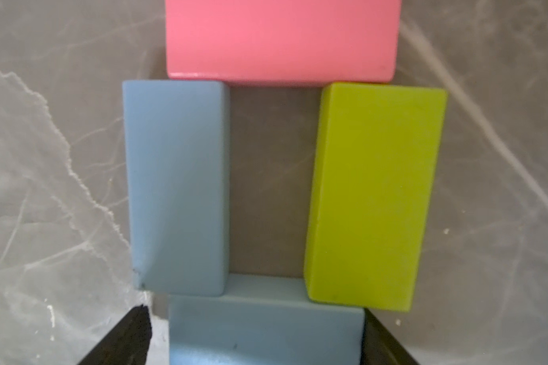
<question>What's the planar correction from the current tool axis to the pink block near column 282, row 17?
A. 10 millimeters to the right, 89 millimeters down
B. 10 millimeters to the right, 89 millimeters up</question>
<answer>B</answer>
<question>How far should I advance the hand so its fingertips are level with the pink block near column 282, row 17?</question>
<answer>15 millimeters.</answer>
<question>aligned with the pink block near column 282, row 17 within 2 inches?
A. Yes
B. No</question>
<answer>B</answer>
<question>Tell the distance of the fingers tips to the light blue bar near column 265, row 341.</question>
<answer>12 millimeters.</answer>
